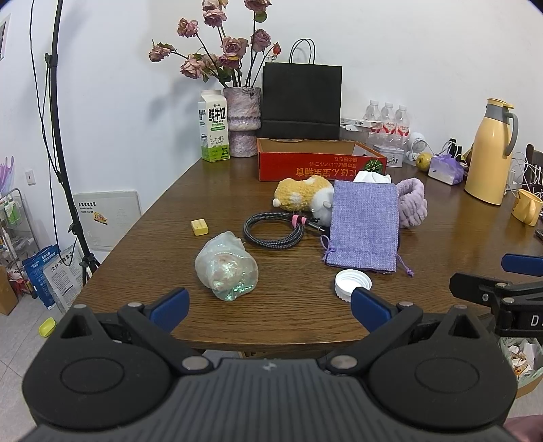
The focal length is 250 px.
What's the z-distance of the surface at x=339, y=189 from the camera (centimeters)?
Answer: It's 36.9 cm away.
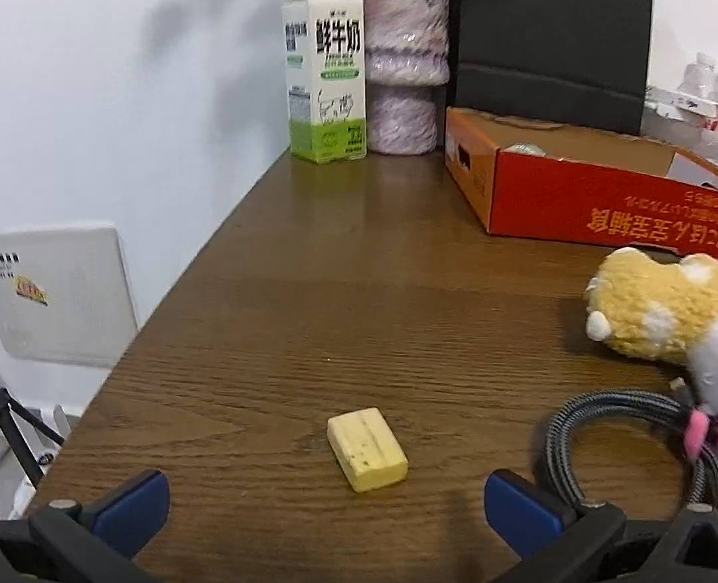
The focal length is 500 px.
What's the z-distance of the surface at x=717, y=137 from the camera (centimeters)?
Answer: It's 60.2 cm away.
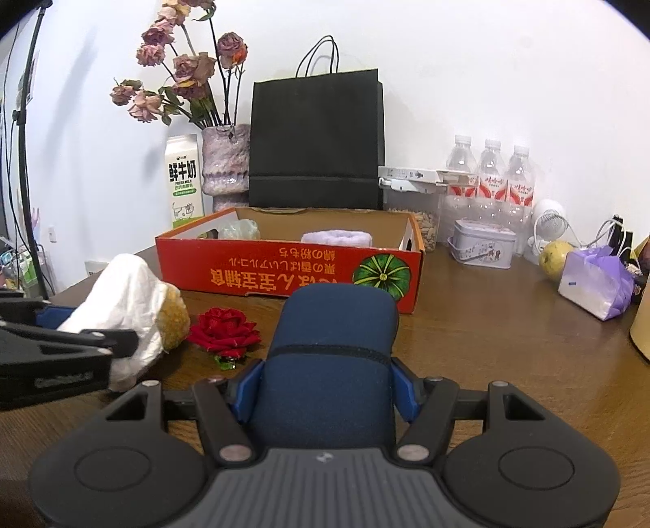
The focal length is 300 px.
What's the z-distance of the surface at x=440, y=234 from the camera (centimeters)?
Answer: It's 54.4 cm away.
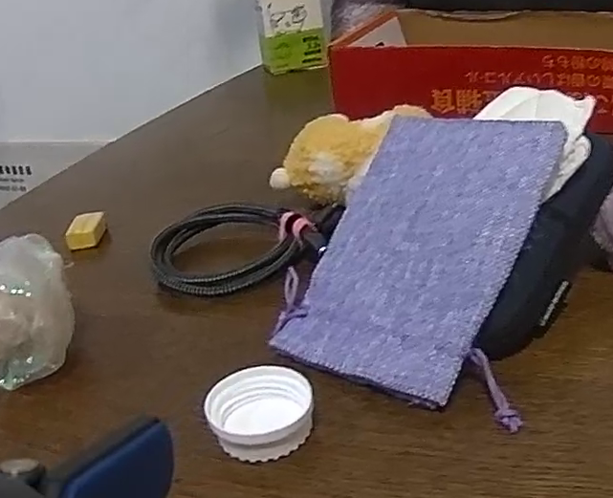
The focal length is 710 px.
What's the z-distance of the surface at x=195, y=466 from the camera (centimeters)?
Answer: It's 26.1 cm away.
